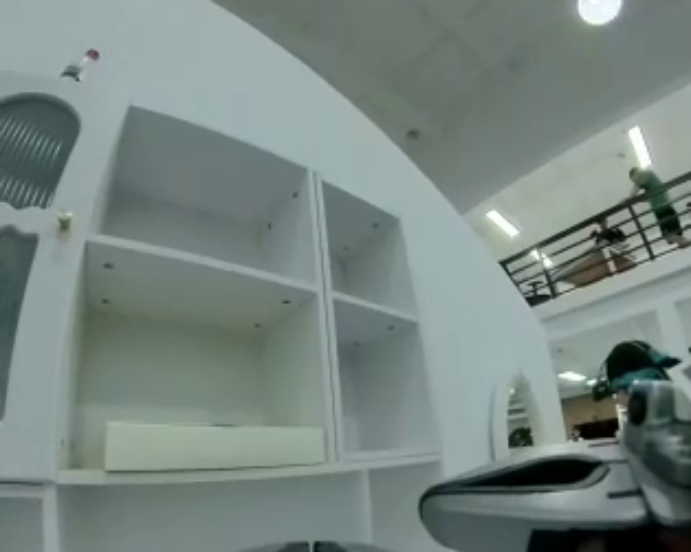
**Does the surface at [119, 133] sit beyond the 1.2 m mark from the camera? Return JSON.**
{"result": false}

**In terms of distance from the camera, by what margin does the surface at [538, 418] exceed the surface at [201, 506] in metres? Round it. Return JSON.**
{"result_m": 1.05}

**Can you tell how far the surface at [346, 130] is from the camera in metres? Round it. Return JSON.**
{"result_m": 1.57}

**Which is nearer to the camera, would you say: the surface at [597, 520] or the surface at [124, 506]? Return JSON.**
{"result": "surface at [597, 520]"}

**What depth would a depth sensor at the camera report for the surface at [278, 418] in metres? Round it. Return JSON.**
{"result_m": 0.62}

